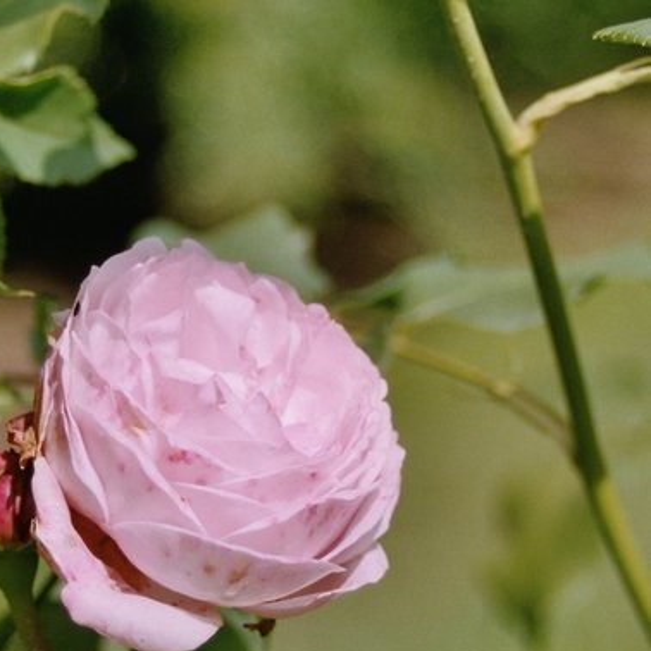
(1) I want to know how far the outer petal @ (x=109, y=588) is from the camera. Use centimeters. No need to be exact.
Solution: 44 centimeters
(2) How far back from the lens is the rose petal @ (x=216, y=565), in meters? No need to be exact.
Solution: 0.44 meters
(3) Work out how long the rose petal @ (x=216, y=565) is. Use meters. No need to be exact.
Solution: 0.04 meters
